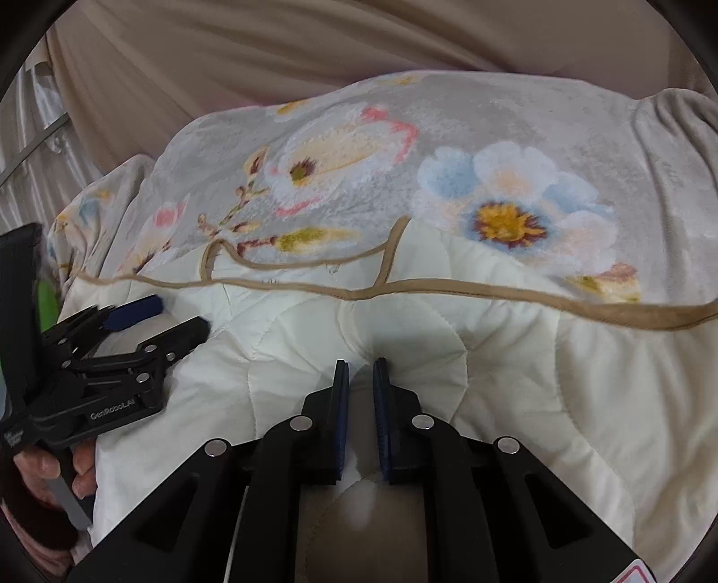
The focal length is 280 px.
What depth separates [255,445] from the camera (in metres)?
0.072

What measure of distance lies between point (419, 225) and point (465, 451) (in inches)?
4.51

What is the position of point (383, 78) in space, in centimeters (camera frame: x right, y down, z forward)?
(3.3, -33.9, 32.2)

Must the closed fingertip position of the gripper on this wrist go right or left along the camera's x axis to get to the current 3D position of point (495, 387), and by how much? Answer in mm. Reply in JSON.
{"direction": "right", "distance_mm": 53}

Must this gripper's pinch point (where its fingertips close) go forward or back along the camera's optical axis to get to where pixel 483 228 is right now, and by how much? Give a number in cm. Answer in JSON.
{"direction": "forward", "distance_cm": 4.5}

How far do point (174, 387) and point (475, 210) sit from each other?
0.226 meters

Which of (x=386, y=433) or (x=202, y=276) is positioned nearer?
(x=386, y=433)

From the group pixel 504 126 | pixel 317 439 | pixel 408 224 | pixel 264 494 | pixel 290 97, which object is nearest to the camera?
pixel 264 494

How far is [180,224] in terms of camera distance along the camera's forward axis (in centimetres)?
32.2

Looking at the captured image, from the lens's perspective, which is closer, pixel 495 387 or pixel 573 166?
pixel 495 387

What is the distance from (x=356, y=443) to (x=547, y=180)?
0.762 ft

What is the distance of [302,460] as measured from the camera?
0.068 m

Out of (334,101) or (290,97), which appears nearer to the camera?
(334,101)

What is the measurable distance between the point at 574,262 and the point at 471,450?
0.143m

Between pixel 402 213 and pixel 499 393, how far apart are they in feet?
0.489

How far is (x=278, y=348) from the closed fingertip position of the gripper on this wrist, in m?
0.046

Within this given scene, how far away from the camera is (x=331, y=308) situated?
5.60 inches

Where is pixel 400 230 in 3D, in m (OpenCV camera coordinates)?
(0.021, -0.038, 0.146)

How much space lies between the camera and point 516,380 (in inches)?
3.82

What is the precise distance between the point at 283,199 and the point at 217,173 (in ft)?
0.594

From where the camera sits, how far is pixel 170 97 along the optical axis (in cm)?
38.6

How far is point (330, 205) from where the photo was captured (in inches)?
9.14

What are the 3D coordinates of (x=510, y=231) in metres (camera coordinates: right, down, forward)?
(0.102, -0.048, 0.166)

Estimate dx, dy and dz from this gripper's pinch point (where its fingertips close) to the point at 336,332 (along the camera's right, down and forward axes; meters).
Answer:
(-0.013, -0.022, 0.005)

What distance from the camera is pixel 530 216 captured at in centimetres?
16.9

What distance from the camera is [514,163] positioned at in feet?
0.627

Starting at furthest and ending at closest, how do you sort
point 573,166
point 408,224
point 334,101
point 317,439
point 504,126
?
point 334,101
point 504,126
point 573,166
point 408,224
point 317,439
